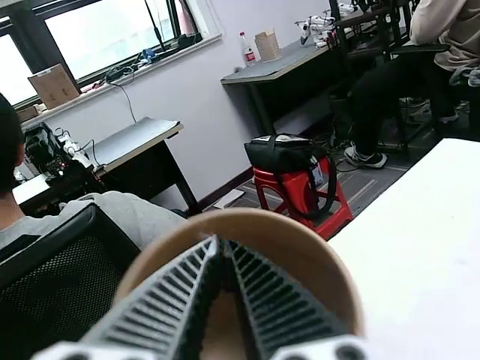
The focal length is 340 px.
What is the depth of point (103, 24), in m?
2.024
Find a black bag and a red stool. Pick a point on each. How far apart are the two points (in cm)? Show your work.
Black bag: at (275, 154), depth: about 137.0 cm
Red stool: at (302, 198), depth: about 142.4 cm
Difference in the image plane: about 21.7 cm
Depth difference = 142.4 - 137.0 = 5.4 cm
Straight-line distance = sqrt(difference in the image plane^2 + depth difference^2) = sqrt(21.7^2 + 5.4^2) = 22.4 cm
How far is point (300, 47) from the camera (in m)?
2.188
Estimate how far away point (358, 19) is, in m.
1.660
